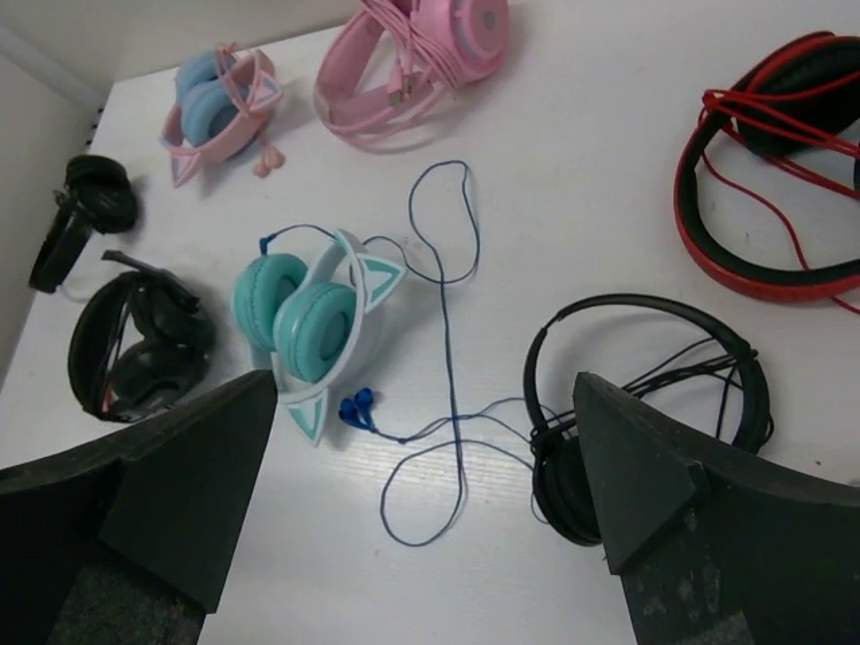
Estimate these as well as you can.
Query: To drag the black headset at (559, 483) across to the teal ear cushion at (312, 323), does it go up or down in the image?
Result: up
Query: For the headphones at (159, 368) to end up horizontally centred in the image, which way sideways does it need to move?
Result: right
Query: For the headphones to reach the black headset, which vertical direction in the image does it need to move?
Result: down
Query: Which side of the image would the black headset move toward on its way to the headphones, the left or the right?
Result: left
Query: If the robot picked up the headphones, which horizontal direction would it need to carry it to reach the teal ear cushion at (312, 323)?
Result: right
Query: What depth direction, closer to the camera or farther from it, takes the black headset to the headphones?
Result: farther
